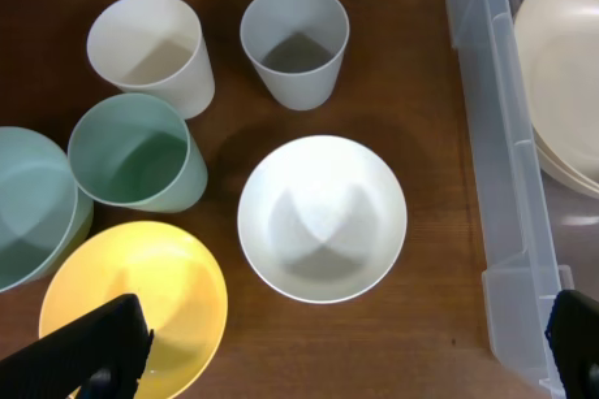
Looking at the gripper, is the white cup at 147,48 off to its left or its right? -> left
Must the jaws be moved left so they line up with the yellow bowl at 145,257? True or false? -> True.
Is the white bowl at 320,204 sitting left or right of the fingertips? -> left
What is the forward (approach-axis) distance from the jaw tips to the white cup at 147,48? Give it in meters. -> 0.277
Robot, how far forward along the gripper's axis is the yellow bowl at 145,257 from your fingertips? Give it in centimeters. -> 18.9
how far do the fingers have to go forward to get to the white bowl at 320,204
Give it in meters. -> 0.228
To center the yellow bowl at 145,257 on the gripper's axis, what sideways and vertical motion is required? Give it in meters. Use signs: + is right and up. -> [-0.160, -0.134]
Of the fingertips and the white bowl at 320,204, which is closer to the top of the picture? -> The white bowl at 320,204.
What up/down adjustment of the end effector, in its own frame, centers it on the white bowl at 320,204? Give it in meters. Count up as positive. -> -0.109
